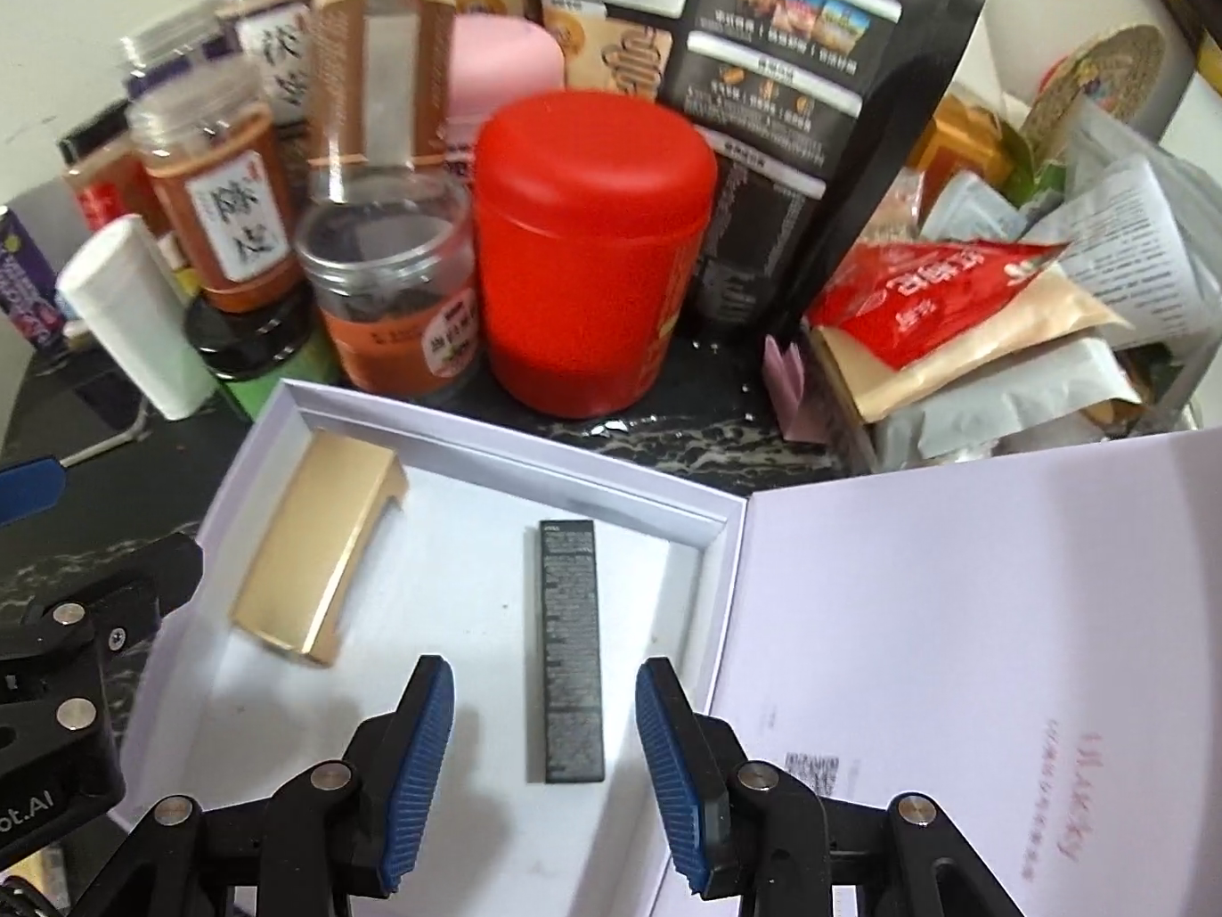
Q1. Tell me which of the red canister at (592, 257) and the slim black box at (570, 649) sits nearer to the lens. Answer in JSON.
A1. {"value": "red canister"}

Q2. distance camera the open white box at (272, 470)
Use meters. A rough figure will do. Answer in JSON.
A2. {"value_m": 0.24}

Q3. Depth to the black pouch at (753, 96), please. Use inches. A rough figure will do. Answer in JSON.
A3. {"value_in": 7}

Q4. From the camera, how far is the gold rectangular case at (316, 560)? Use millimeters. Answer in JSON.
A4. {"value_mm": 217}

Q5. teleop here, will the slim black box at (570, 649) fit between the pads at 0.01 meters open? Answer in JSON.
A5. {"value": false}

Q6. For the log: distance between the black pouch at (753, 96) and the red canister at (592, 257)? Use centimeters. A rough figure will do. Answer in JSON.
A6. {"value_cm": 12}

